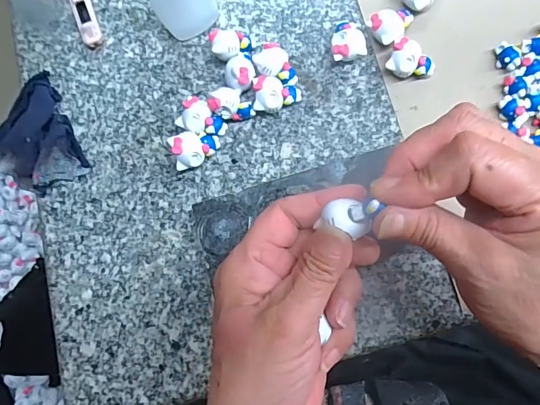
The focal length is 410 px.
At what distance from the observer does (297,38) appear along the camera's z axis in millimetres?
329

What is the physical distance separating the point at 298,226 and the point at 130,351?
0.536ft

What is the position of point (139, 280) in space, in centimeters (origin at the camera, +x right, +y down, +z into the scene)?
(-9.4, 5.7, 30.4)

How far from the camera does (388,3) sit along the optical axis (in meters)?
0.32

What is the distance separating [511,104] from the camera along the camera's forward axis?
28.5 cm

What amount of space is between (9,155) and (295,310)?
0.872 feet

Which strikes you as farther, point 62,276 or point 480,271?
point 62,276

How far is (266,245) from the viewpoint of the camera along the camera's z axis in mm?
207

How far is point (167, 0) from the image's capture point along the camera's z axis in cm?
30.4

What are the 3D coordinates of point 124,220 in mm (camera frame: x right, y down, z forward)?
(-108, 13, 315)

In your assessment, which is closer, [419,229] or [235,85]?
[419,229]

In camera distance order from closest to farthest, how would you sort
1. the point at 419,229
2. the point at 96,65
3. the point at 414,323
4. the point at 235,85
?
the point at 419,229 < the point at 414,323 < the point at 235,85 < the point at 96,65

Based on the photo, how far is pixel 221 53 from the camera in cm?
31.1

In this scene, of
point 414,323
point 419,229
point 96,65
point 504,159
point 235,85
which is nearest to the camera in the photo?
point 504,159

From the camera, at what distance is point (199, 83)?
13.04 inches

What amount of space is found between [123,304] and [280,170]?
0.15 meters

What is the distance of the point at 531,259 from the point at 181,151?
22.6 centimetres

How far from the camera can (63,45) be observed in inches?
13.89

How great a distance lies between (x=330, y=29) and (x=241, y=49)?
0.243ft

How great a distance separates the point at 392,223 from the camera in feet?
0.57

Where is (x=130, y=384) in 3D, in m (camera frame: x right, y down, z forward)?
(-0.096, 0.126, 0.290)

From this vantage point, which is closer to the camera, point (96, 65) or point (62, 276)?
point (62, 276)

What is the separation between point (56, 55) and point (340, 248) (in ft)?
0.98
